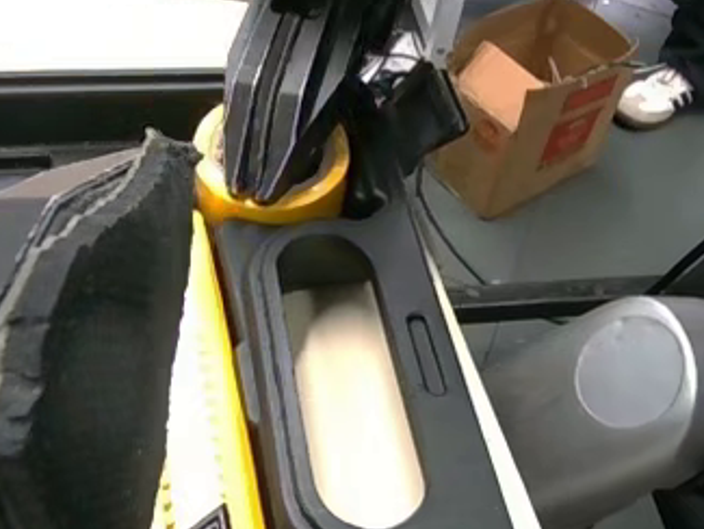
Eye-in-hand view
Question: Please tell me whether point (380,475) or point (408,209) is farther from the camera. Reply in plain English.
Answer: Ranking point (380,475) and point (408,209) by depth, the farther comes out as point (408,209).

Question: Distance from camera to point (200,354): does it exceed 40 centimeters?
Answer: No

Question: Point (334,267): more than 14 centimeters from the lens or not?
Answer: Yes

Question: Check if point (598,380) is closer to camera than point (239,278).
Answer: No

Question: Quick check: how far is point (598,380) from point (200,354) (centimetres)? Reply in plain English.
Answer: The actual distance between point (598,380) and point (200,354) is close to 27.6 centimeters.

